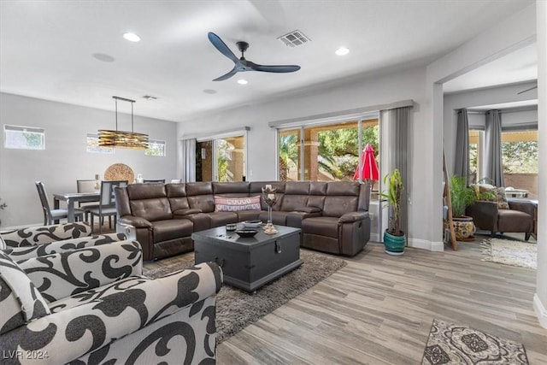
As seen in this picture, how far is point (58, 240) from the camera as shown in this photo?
1.86 metres

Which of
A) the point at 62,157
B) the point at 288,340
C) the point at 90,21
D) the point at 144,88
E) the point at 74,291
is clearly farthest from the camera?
the point at 62,157

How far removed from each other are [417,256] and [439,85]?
253 cm

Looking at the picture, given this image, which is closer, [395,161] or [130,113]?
[395,161]

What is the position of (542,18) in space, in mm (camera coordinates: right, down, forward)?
(2090, -1276, 1976)

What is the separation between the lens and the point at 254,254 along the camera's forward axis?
252 cm

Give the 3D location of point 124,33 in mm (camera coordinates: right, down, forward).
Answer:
(-1693, -1688, 2885)

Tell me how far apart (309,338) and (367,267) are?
1.67 metres

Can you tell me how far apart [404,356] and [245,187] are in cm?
400

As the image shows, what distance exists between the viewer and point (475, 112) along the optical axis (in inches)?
220

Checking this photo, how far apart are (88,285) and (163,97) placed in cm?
473

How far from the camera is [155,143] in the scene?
24.6ft

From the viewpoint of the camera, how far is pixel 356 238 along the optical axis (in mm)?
3551

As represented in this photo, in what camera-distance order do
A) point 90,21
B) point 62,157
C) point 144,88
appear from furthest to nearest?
point 62,157
point 144,88
point 90,21

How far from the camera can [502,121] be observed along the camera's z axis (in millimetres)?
5488

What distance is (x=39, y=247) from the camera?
1.61 metres

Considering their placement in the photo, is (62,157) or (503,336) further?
(62,157)

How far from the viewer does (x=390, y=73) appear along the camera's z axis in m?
4.13

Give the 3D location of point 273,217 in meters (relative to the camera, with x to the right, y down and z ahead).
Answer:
(0.01, 0.59, 4.29)

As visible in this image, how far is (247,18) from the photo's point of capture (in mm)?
2625

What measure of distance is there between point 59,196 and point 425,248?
637cm

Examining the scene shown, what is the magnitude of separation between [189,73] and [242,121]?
2269mm

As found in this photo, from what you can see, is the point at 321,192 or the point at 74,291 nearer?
the point at 74,291
